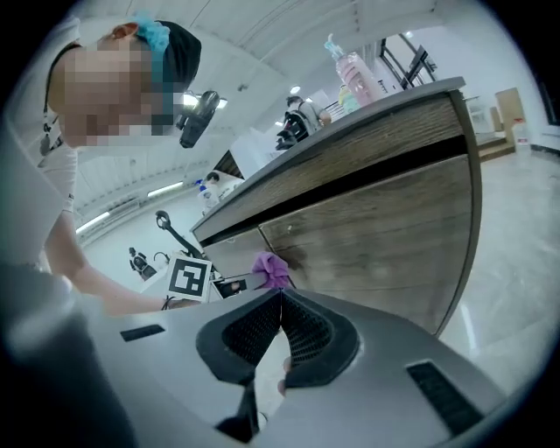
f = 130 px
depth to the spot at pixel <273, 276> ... 11 in
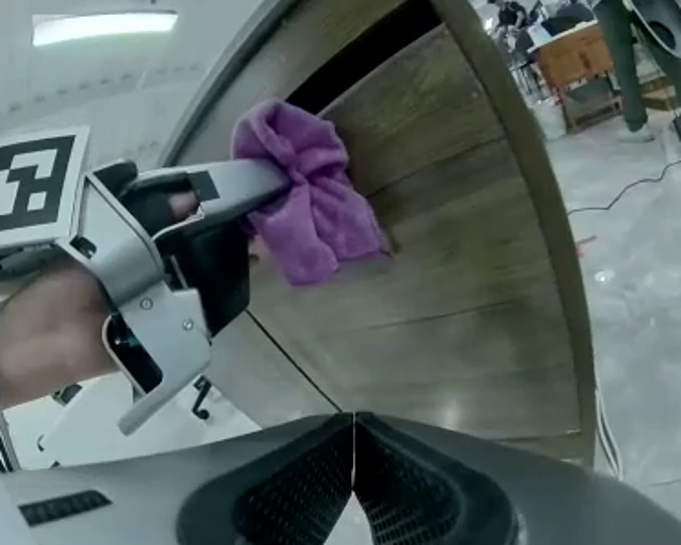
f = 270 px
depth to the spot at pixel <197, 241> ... 6 in
